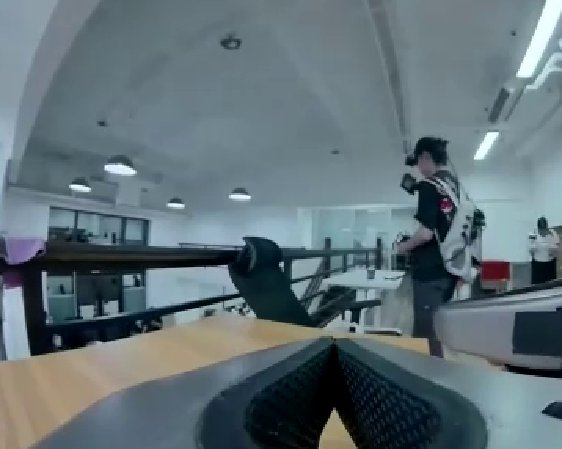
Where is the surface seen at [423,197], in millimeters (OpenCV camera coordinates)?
(922, -182, 1358)

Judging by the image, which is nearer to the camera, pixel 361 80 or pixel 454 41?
pixel 454 41

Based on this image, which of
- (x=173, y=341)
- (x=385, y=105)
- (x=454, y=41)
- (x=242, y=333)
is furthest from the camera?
(x=385, y=105)

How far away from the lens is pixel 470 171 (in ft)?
13.522

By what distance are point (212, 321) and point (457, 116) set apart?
15.193ft

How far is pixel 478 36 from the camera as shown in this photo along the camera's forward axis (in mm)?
1650

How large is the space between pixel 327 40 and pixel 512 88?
7.352 ft

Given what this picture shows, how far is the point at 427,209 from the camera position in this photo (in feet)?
4.310

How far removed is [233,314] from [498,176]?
5.878 meters

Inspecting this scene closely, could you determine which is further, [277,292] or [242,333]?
[277,292]

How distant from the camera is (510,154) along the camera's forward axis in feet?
11.734

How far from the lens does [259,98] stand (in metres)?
3.503

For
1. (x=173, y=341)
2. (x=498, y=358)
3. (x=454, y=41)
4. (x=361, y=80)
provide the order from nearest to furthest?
(x=498, y=358)
(x=173, y=341)
(x=454, y=41)
(x=361, y=80)

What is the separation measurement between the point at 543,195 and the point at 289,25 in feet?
18.291

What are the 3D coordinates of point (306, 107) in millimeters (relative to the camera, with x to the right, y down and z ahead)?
(379, -1930, 3637)

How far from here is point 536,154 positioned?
3.142m

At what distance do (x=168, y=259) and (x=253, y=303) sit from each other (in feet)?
1.232

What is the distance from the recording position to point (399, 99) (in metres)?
3.098

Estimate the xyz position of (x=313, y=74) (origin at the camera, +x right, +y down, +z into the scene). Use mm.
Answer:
(381, -2078, 2919)

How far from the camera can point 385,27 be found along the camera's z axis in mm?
1932

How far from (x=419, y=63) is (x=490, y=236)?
154.49 inches

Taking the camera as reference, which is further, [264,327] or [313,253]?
[313,253]

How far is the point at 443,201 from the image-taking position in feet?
4.188
